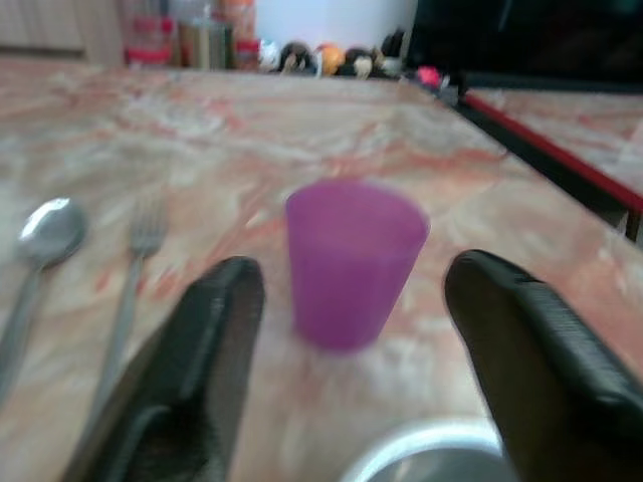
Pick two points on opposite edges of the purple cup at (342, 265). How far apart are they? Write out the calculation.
Physical size ≈ 6.0 cm
Endpoints: (291, 269), (414, 260)
Size in the image = √((414 - 291)² + (269 - 260)²) = 123 px
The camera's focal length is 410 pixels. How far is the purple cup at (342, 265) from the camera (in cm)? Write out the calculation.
Distance = focal length × physical size / size in the image = 410 × 6.0 / 123 = 20.0 cm
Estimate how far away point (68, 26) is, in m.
0.799
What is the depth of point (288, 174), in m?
0.416
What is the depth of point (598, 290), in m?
0.302
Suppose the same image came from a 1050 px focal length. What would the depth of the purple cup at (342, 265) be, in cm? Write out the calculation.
Distance = focal length × physical size / size in the image = 1050 × 6.0 / 123 = 51.2 cm
